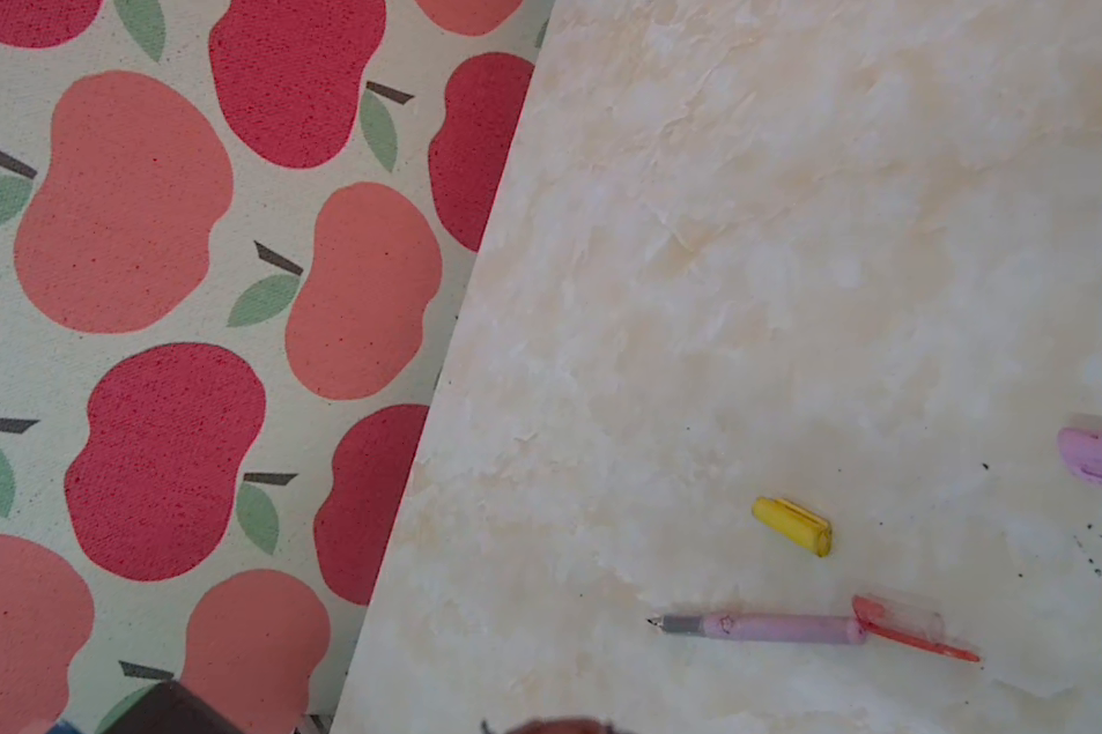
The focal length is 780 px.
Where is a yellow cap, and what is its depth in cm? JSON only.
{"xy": [791, 521], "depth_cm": 36.1}
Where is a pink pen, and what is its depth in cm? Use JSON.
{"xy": [722, 627], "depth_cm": 37.6}
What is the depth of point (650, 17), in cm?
58.5
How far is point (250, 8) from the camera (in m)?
0.635
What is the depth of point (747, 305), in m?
0.432
